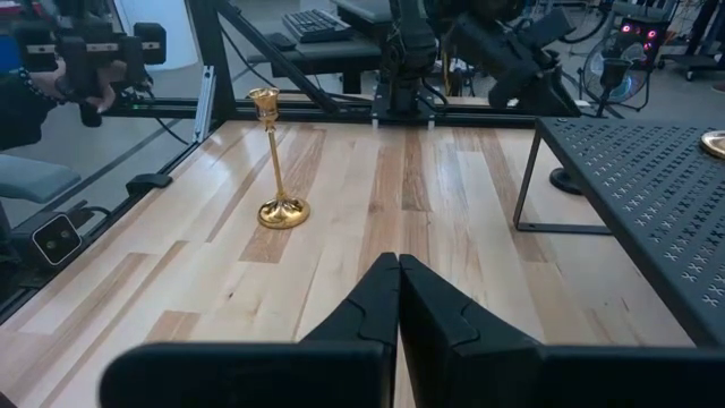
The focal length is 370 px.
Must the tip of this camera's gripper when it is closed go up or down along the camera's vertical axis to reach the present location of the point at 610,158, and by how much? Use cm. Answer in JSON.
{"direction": "up", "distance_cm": 5.7}

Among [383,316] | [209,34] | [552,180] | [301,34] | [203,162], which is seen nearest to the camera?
[383,316]

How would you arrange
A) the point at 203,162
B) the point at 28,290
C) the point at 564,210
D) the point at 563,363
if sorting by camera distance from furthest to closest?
1. the point at 203,162
2. the point at 564,210
3. the point at 28,290
4. the point at 563,363

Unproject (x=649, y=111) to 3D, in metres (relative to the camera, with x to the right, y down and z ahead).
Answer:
(2.259, -0.736, 2.866)

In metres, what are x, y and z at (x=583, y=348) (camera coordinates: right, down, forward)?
(0.022, 0.014, 0.036)

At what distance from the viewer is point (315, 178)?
0.54 m

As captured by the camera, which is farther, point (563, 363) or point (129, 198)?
point (129, 198)

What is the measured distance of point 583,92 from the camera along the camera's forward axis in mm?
3099

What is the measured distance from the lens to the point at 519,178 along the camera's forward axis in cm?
53.8

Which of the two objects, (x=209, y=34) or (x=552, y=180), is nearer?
(x=552, y=180)

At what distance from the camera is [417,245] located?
0.42 metres

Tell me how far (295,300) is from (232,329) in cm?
6.0

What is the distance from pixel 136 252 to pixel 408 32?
20.11 inches

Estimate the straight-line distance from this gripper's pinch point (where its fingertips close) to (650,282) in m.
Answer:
0.18

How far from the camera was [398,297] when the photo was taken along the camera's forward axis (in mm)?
80

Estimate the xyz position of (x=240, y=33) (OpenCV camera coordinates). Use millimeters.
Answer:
(-224, -317, 676)

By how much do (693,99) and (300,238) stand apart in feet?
13.08

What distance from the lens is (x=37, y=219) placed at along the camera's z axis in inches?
14.74

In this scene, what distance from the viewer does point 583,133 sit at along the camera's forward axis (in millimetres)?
340

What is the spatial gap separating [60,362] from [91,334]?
0.03 metres

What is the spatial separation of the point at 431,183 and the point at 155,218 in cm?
36.8

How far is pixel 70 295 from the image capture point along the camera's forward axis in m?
0.36

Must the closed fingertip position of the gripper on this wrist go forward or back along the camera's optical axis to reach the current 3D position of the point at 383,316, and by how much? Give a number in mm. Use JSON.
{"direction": "back", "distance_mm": 42}

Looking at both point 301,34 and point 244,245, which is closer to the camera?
point 244,245

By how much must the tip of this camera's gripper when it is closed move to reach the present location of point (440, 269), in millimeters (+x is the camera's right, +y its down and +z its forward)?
(71, 48, 277)

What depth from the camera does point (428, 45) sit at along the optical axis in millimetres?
615

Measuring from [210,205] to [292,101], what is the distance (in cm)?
35.3
